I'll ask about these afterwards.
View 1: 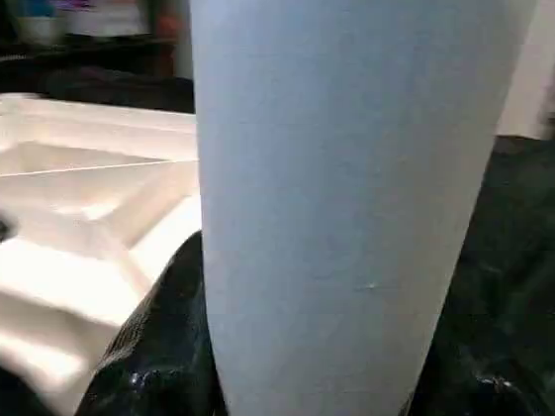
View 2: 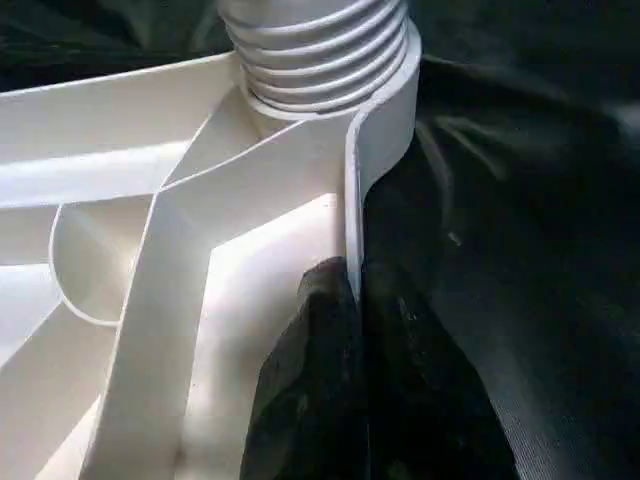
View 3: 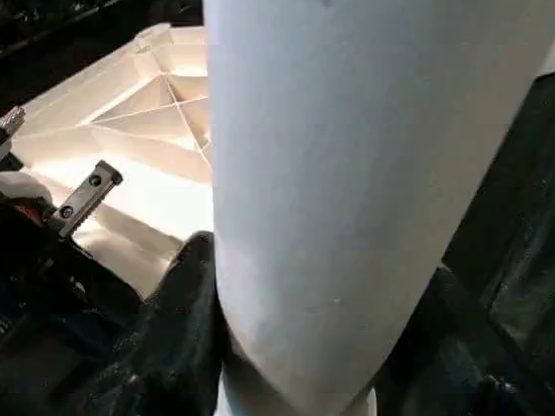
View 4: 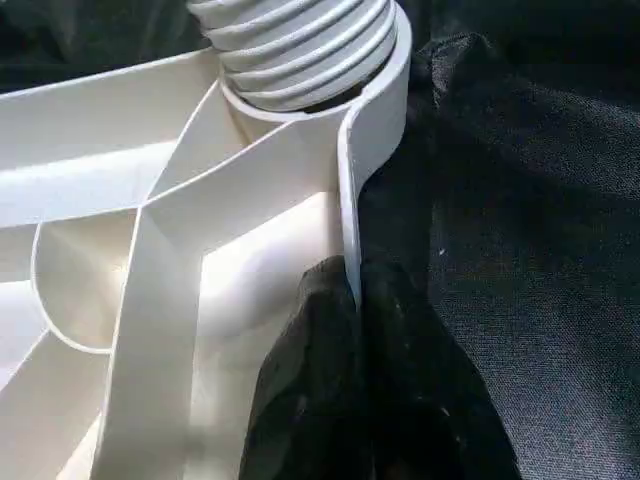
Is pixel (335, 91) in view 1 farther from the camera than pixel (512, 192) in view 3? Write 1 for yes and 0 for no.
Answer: 0
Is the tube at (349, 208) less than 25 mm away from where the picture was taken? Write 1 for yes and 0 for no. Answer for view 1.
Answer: 0
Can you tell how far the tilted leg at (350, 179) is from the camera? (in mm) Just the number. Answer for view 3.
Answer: 47
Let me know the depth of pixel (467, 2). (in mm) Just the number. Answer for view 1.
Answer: 43
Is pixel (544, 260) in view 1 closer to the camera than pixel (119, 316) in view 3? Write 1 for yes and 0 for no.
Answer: 0
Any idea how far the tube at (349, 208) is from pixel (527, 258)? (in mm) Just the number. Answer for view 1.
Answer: 269
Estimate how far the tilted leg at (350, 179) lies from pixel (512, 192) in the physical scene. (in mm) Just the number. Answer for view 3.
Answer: 221
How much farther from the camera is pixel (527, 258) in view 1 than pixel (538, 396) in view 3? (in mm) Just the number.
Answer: 209
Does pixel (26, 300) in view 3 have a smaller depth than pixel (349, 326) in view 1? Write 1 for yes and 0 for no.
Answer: 0
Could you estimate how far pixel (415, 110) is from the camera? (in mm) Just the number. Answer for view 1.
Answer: 46
